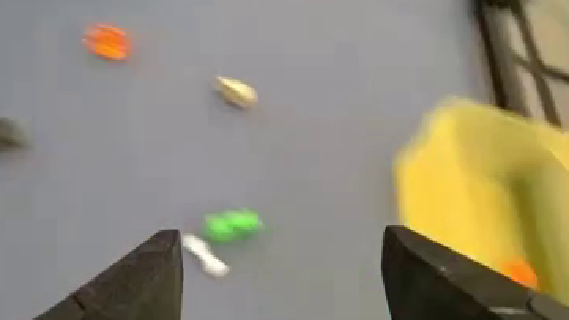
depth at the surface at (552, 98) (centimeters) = 206.6
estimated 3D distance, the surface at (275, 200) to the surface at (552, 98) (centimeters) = 201.5
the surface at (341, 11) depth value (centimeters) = 46.9
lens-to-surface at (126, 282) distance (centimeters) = 7.6
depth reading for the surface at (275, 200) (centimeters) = 34.5
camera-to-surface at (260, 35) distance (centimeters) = 41.4
